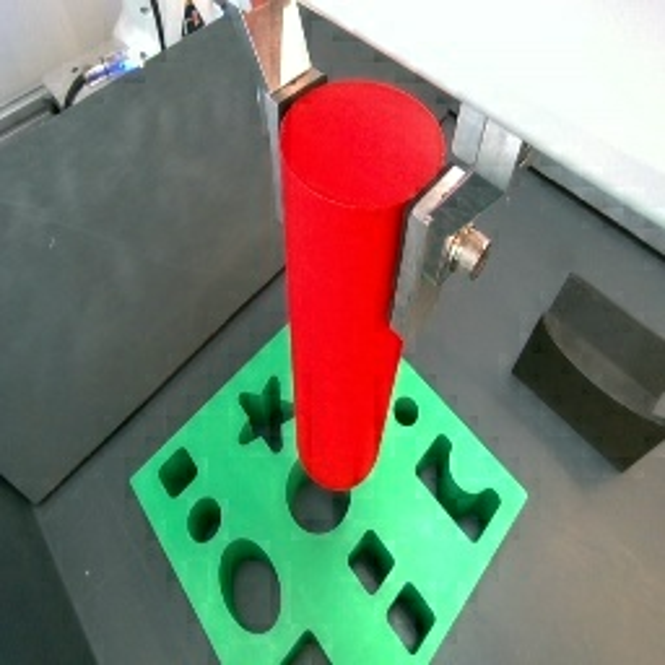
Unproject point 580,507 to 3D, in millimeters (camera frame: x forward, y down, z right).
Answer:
(369, 119, 235)

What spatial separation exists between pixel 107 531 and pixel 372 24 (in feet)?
1.30

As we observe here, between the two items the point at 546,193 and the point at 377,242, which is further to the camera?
the point at 546,193

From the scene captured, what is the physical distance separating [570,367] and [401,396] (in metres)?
0.16

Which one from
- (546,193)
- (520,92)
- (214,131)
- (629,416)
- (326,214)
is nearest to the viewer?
(520,92)

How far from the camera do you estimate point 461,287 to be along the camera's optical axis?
480 mm

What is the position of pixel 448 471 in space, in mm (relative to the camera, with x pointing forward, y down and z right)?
(341, 86, 104)

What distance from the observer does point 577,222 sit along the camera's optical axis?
1.713 ft

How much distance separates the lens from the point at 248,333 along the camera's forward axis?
457mm

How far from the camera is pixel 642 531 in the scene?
1.179 feet

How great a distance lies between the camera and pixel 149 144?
1.302ft

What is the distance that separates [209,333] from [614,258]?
49.1cm

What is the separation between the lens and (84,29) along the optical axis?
2.356 feet

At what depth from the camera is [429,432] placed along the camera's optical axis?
351 mm

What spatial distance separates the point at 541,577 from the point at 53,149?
0.50m

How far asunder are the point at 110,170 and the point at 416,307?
355 mm

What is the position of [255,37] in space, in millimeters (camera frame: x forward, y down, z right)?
(129, -71, -22)

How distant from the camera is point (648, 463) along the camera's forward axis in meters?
0.39

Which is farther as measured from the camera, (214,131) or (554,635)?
(214,131)

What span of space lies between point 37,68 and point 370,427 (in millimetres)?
800

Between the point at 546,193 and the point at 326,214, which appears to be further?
the point at 546,193

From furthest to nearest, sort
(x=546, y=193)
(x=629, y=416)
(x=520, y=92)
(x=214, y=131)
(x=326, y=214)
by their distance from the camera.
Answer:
1. (x=546, y=193)
2. (x=214, y=131)
3. (x=629, y=416)
4. (x=326, y=214)
5. (x=520, y=92)

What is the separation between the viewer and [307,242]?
12.8cm
